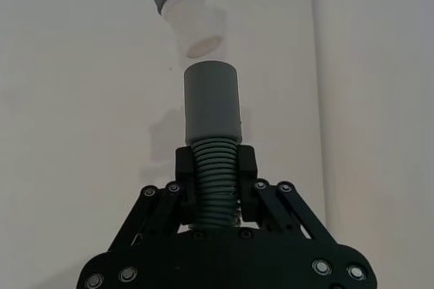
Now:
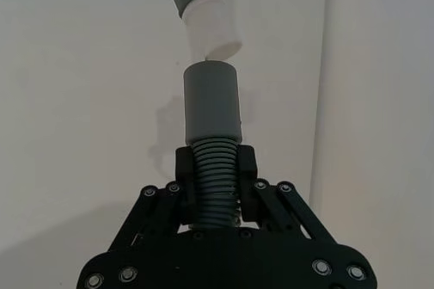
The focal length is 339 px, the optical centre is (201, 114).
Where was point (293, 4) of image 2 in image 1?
[278, 3]
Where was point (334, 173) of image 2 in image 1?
[341, 168]
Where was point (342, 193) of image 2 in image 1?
[352, 189]
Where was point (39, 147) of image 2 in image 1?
[32, 171]
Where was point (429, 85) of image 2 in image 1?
[425, 67]
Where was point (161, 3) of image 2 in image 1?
[144, 14]
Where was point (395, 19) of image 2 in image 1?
[381, 5]
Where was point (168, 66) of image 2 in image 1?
[159, 75]
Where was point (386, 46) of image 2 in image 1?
[376, 33]
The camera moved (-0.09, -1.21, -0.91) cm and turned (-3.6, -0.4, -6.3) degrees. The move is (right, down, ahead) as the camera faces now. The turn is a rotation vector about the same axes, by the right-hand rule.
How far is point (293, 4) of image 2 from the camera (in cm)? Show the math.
Same point in image 1: (278, 3)
Lens distortion: small
Without the rotation = (278, 3) rotated by (3.6, 0.4, 6.3) degrees = (295, -12)
Parallax in y = -12 − 4 = -16 px
Pixels from centre = -12 − 114 = -126 px
Depth = (focal length × move down − pixels from centre × move ahead) / parallax = (339 × (-1.21) − (-126) × (-0.91)) / (-16) = (-410.19 − 114.66) / (-16) = -524.85 / (-16) = 32.8 cm
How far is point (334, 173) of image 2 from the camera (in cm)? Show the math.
Same point in image 1: (341, 168)
Lens distortion: small
Without the rotation = (341, 168) rotated by (3.6, 0.4, 6.3) degrees = (337, 162)
Parallax in y = 162 − 173 = -11 px
Pixels from centre = 162 − 114 = 48 px
Depth = (focal length × move down − pixels from centre × move ahead) / parallax = (339 × (-1.21) − 48 × (-0.91)) / (-11) = (-410.19 − (-43.68)) / (-11) = -366.51 / (-11) = 33.3 cm
